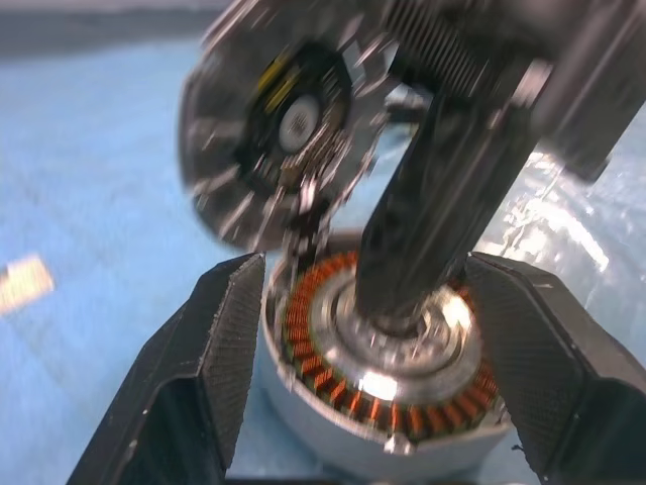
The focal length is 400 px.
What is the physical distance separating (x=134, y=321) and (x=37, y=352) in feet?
0.113

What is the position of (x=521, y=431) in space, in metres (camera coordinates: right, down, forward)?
(0.039, 0.037, 0.078)

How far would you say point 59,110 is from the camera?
1.012 feet

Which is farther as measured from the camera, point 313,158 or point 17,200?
point 17,200

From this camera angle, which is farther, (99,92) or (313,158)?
(99,92)

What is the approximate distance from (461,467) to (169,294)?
0.434 ft

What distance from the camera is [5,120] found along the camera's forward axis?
0.287 meters

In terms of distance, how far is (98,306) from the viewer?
0.166 m

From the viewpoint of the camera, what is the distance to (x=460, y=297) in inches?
5.60

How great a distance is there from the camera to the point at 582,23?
7.2 centimetres

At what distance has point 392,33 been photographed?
89 millimetres

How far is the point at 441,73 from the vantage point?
0.288 feet

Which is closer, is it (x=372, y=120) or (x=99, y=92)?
(x=372, y=120)

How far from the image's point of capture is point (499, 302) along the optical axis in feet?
0.282

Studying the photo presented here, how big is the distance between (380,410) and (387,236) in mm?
50

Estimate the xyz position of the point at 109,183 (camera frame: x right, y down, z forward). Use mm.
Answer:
(-129, -36, 238)

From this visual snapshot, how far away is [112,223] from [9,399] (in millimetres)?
100

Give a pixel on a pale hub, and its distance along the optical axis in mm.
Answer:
(278, 141), 119 mm
